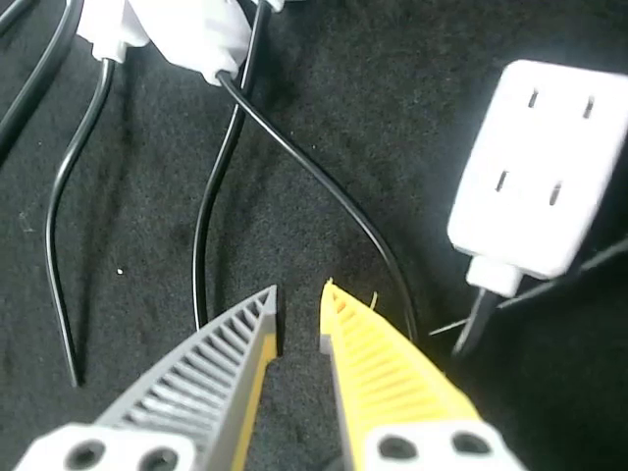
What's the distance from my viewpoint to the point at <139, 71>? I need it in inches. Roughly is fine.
Around 7 inches

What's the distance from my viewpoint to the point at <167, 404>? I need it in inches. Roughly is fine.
Around 3 inches

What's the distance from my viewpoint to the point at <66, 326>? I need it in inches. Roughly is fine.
Around 7 inches

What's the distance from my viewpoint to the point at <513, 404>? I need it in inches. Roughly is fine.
Around 5 inches

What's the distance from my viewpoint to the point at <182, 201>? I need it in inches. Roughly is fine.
Around 7 inches

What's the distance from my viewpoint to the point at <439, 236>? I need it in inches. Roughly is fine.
Around 5 inches

